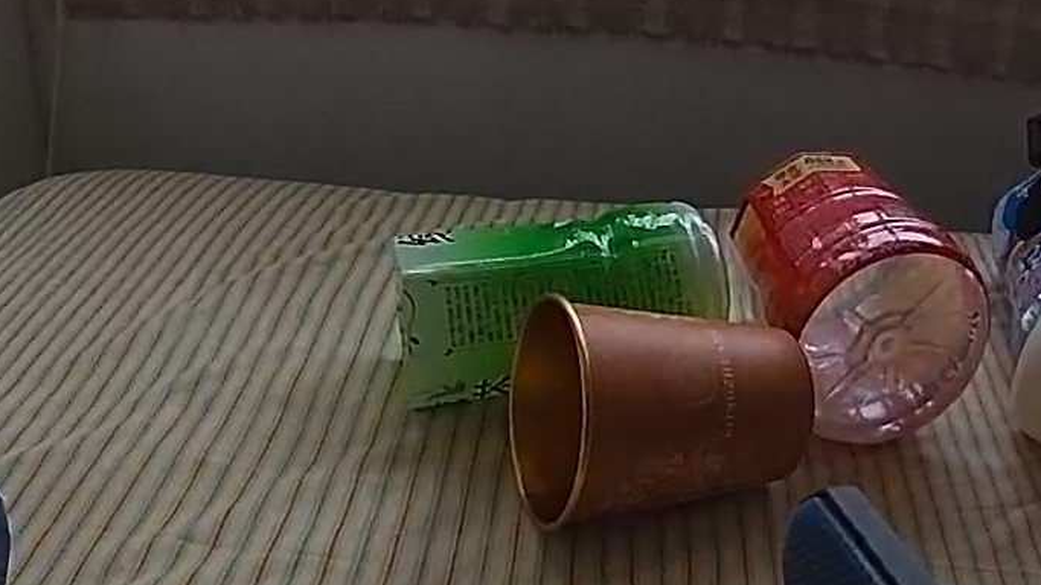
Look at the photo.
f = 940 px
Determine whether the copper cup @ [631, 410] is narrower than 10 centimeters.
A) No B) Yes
B
